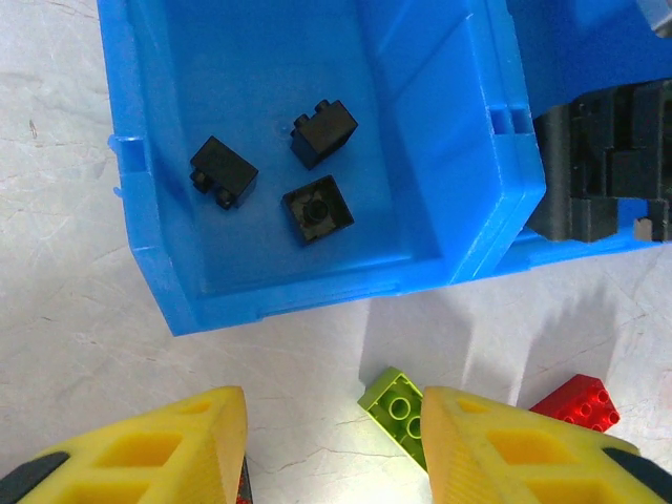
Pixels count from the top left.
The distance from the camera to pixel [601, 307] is 30 cm.
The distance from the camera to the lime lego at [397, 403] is 25 cm.
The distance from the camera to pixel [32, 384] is 22 cm.
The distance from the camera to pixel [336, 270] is 26 cm.
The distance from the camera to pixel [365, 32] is 28 cm.
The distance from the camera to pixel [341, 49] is 28 cm.
